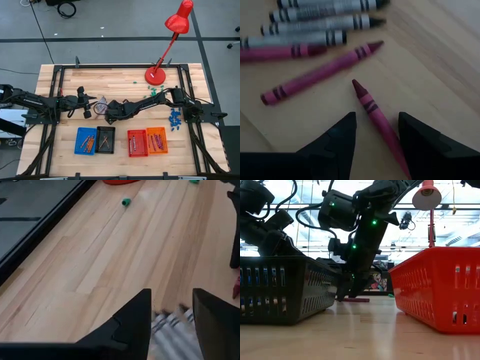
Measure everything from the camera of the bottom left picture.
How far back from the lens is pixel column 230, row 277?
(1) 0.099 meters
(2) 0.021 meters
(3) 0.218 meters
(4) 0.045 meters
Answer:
3
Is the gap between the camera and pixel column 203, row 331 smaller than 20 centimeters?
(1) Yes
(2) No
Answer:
1
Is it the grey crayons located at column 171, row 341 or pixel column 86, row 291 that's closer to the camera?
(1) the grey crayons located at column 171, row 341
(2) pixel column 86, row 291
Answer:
1
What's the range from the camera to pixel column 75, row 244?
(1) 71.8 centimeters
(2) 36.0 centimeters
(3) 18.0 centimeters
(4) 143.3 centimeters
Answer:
2
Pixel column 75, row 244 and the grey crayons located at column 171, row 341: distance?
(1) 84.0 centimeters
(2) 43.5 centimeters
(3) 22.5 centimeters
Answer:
3
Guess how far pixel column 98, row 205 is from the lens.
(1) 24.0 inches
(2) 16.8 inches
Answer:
2
